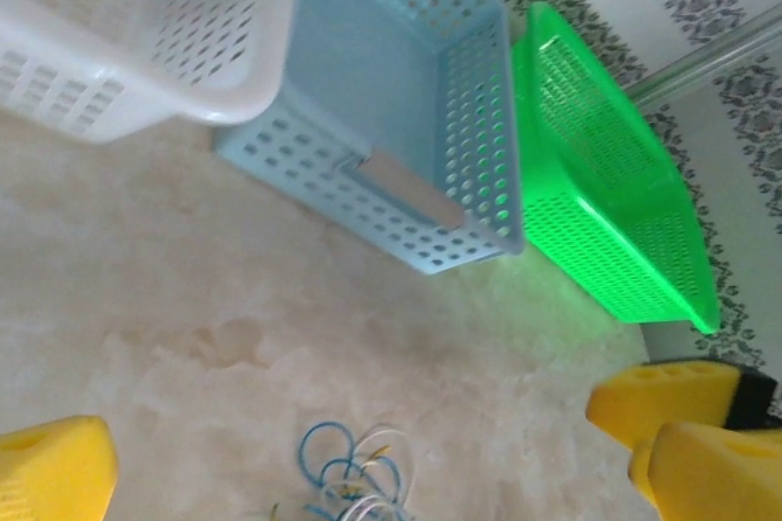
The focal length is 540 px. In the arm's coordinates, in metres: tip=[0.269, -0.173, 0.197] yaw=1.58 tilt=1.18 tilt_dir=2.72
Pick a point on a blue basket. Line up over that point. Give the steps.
Blue basket: pixel (384, 130)
Going straight down, the gripper lands at: (46, 512)
Gap right in the image ≈ 0.166 m
Gap up in the image ≈ 0.295 m
Image right, in the arm's axes = (cos(yaw), sin(yaw)) = (cos(1.58), sin(1.58)) = (-0.009, 1.000)
Image up, in the arm's axes = (-sin(yaw), cos(yaw)) = (-1.000, -0.009)
Move = gap right × image right + gap up × image up = 0.166 × (-0.009, 1.000) + 0.295 × (-1.000, -0.009) = (-0.296, 0.163) m
New position = tip + move = (0.269, -0.173) + (-0.296, 0.163) = (-0.027, -0.010) m
Length of the move = √((-0.296)² + 0.163²) = 0.338 m
Already lined up (within 0.02 m)? 0.338 ≥ 0.02, so no
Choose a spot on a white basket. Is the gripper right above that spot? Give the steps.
White basket: pixel (123, 62)
Going straight down, the gripper lands at: (46, 512)
Gap right in the image ≈ -0.046 m, after correcting for the viewing angle (in raw pixels, the point is right of the landing spot)
Gap up in the image ≈ 0.122 m
Image right, in the arm's axes = (cos(yaw), sin(yaw)) = (cos(1.58), sin(1.58)) = (-0.009, 1.000)
Image up, in the arm's axes = (-sin(yaw), cos(yaw)) = (-1.000, -0.009)
Move = gap right × image right + gap up × image up = -0.046 × (-0.009, 1.000) + 0.122 × (-1.000, -0.009) = (-0.122, -0.047) m
New position = tip + move = (0.269, -0.173) + (-0.122, -0.047) = (0.147, -0.220) m
Length of the move = √((-0.122)² + (-0.047)²) = 0.131 m
Lined up (within 0.02 m)? 0.131 ≥ 0.02, so no
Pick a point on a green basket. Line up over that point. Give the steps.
Green basket: pixel (585, 218)
Going straight down, the gripper lands at: (46, 512)
Gap right in the image ≈ 0.341 m
Gap up in the image ≈ 0.256 m
Image right, in the arm's axes = (cos(yaw), sin(yaw)) = (cos(1.58), sin(1.58)) = (-0.009, 1.000)
Image up, in the arm's axes = (-sin(yaw), cos(yaw)) = (-1.000, -0.009)
Move = gap right × image right + gap up × image up = 0.341 × (-0.009, 1.000) + 0.256 × (-1.000, -0.009) = (-0.259, 0.339) m
New position = tip + move = (0.269, -0.173) + (-0.259, 0.339) = (0.010, 0.166) m
Length of the move = √((-0.259)² + 0.339²) = 0.427 m
Already lined up (within 0.02 m)? 0.427 ≥ 0.02, so no
